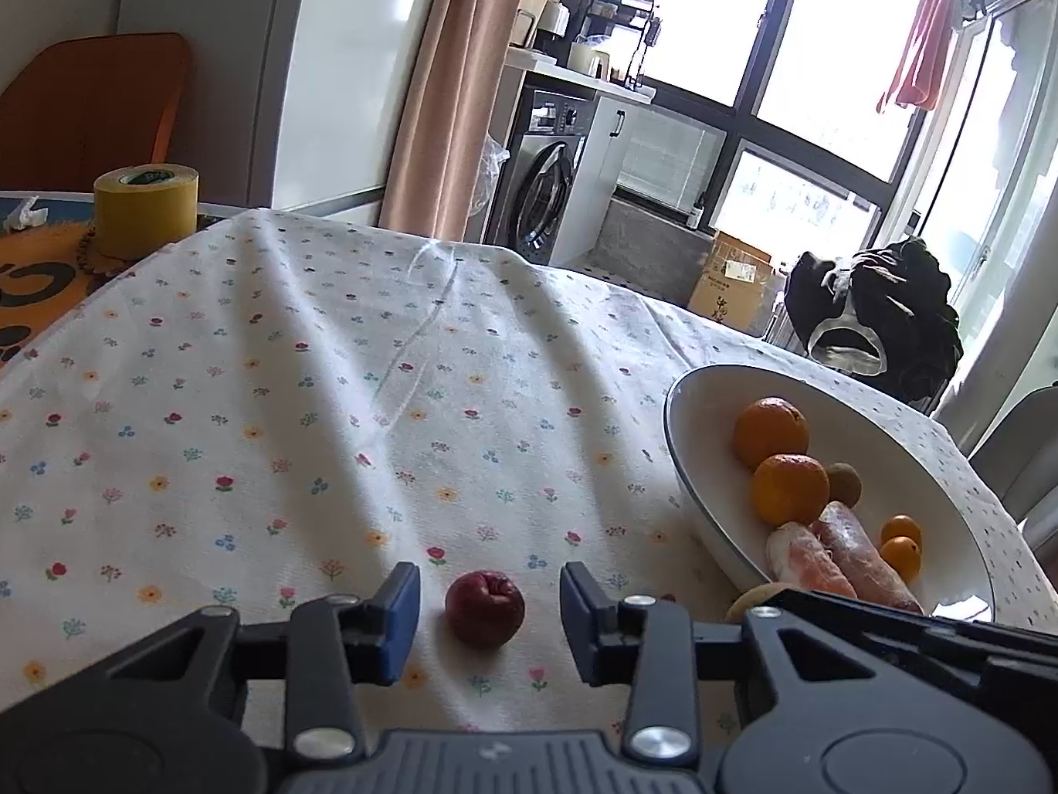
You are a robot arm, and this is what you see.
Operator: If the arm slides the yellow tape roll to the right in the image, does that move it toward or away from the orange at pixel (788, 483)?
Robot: toward
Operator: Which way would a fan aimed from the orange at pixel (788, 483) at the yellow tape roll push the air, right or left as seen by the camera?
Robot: left
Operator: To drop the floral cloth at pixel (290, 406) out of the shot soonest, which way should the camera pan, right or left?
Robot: right
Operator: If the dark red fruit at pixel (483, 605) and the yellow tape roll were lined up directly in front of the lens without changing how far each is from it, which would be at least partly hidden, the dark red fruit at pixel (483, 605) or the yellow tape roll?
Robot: the yellow tape roll
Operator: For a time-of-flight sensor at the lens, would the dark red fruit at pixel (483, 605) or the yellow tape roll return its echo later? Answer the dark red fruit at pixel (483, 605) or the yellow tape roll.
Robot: the yellow tape roll
